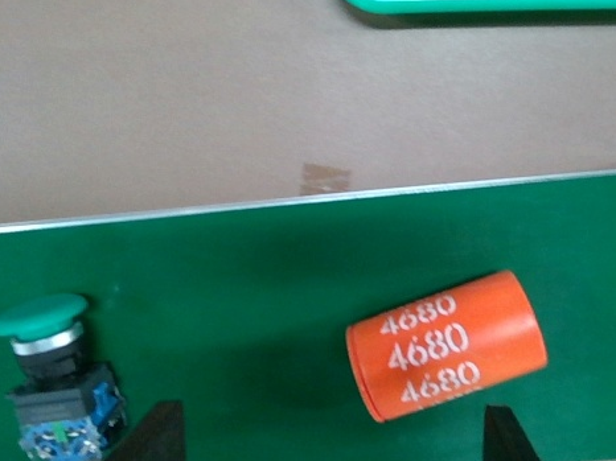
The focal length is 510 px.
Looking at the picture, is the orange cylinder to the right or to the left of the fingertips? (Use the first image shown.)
Right.
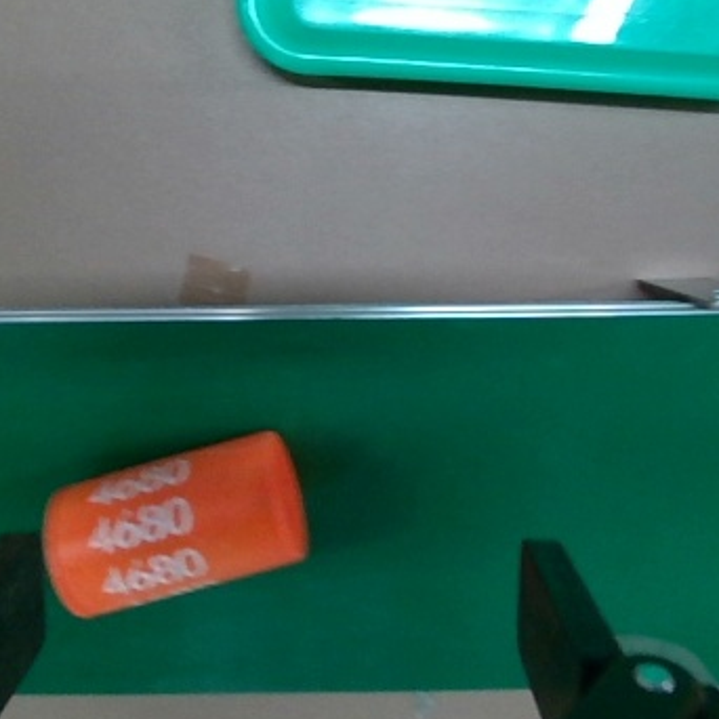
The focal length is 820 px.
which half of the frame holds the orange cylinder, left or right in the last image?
Left.
